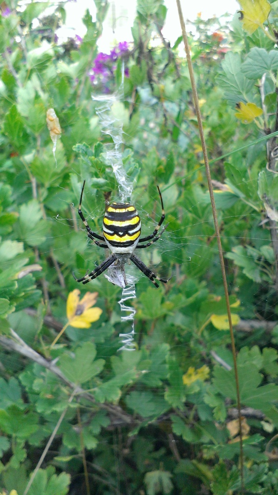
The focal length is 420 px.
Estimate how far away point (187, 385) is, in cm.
12.1
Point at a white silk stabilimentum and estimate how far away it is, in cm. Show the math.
Location: (125, 196)
Endpoints: (123, 67), (129, 349)
Size in pixels = sqrt((129 - 123)^2 + (349 - 67)^2) = 282 px
True size ≈ 8.9 cm
Distance from the camera = focal length * true size / size in pixels = 420 * 8.9 / 282 = 13.3 cm
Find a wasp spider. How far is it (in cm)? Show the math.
Location: (122, 238)
Endpoints: (85, 180), (155, 286)
Size in pixels = sqrt((155 - 85)^2 + (286 - 180)^2) = 127 px
True size ≈ 3.9 cm
Distance from the camera = focal length * true size / size in pixels = 420 * 3.9 / 127 = 12.9 cm
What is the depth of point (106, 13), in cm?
13.1
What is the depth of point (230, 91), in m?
0.101
